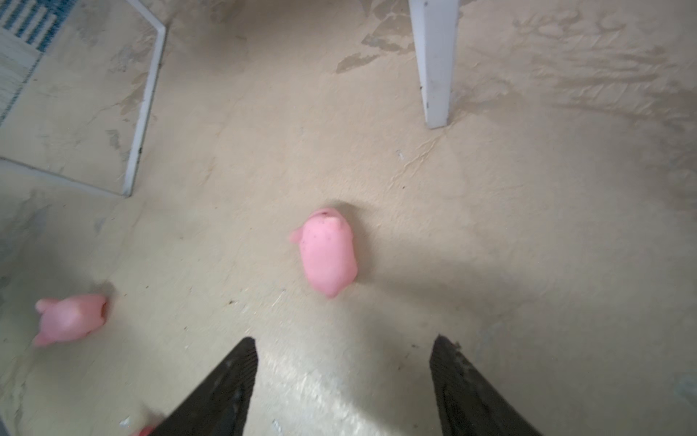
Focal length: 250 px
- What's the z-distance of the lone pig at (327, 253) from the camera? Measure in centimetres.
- roughly 13.0 centimetres
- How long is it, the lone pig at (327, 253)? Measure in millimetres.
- roughly 42 millimetres
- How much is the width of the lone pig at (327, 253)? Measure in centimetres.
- roughly 3.0 centimetres
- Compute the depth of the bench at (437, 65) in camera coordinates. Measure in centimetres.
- roughly 10.9 centimetres
